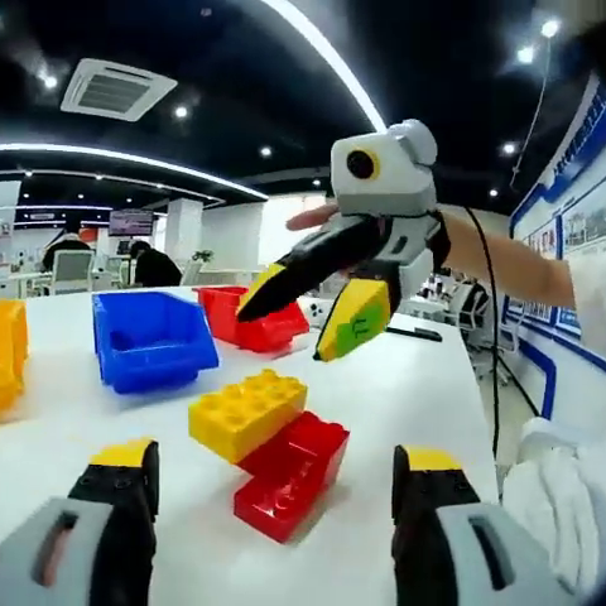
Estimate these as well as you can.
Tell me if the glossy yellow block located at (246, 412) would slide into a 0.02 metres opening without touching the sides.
no
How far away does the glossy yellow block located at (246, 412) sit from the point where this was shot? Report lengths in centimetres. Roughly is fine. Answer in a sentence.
The glossy yellow block located at (246, 412) lies at roughly 12 centimetres from the camera.
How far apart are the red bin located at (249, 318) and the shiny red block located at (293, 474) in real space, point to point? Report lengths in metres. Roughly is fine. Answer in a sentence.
The segment joining the red bin located at (249, 318) and the shiny red block located at (293, 474) has a length of 0.10 metres.
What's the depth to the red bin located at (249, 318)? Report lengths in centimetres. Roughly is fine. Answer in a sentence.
The red bin located at (249, 318) lies at roughly 17 centimetres from the camera.
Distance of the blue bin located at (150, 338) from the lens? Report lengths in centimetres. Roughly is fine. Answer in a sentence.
Looking through the camera, the blue bin located at (150, 338) is about 35 centimetres away.
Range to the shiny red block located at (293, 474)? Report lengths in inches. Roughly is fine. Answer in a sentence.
In camera coordinates, the shiny red block located at (293, 474) has a depth of 5 inches.
